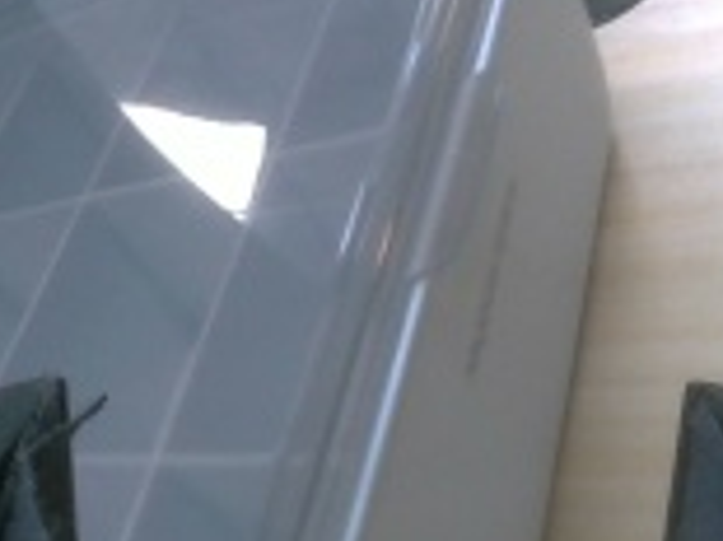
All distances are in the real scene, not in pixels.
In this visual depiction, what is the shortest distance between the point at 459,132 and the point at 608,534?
0.296ft

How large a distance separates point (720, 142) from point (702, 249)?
0.032 m

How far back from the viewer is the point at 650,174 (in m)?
0.260

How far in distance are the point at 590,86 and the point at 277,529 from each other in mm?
157

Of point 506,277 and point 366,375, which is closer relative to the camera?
point 366,375

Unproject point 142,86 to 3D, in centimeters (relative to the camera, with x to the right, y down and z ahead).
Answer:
(-6.0, -5.0, 27.9)

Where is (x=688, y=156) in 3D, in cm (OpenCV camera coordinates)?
(7.9, -2.7, 25.8)

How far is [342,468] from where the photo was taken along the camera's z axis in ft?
0.463

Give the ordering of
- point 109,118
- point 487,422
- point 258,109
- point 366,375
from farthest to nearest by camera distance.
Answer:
point 109,118
point 258,109
point 487,422
point 366,375

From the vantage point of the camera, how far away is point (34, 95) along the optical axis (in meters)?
0.306

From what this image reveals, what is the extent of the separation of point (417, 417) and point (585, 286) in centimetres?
10.4

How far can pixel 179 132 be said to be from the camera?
258 millimetres

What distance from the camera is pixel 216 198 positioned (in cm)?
23.6

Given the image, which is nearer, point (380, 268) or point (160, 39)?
point (380, 268)

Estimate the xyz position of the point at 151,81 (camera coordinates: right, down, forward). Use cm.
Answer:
(-5.7, -5.1, 27.8)

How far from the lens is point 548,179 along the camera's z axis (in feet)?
0.723

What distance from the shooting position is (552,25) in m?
0.229

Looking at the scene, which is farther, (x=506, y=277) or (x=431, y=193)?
(x=506, y=277)

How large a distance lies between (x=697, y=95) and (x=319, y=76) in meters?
0.098

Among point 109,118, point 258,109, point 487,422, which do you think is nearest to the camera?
point 487,422

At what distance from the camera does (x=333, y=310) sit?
159 millimetres

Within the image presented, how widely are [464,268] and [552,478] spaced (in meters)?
0.069

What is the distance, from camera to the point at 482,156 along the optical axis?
6.93 inches
